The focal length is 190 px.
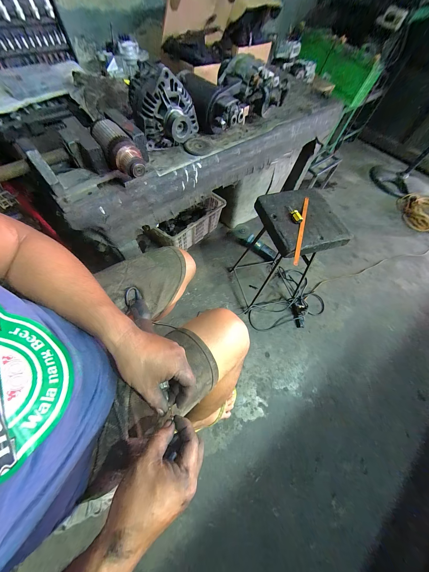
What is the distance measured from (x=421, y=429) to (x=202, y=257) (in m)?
1.271

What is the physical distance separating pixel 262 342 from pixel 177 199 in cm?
70.0

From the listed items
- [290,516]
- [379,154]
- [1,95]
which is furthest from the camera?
[379,154]

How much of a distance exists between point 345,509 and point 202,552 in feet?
1.684

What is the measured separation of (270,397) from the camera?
0.802 metres

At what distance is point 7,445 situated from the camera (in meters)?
0.185

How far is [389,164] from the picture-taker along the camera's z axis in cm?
163.9

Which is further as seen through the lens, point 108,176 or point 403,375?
point 403,375

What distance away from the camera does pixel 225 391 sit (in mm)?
454

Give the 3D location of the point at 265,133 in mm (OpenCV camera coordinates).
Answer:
(191, -567, 714)

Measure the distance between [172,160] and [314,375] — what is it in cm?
99.7

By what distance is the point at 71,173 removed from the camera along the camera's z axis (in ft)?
1.535

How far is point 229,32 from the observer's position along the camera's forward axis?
2.575 feet

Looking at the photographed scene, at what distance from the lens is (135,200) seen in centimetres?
53.8

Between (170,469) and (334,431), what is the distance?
82.2 centimetres

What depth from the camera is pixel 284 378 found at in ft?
2.763

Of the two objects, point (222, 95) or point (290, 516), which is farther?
point (290, 516)

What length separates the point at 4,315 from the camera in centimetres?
23.8

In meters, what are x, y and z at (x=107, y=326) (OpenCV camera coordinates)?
(-0.159, 0.060, 0.285)

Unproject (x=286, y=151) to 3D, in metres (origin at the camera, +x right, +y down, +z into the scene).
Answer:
(0.317, -0.592, 0.849)

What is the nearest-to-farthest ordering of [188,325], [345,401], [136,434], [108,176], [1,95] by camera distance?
[136,434], [188,325], [108,176], [1,95], [345,401]

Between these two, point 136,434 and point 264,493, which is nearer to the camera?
point 136,434

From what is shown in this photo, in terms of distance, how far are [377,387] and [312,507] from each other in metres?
0.533
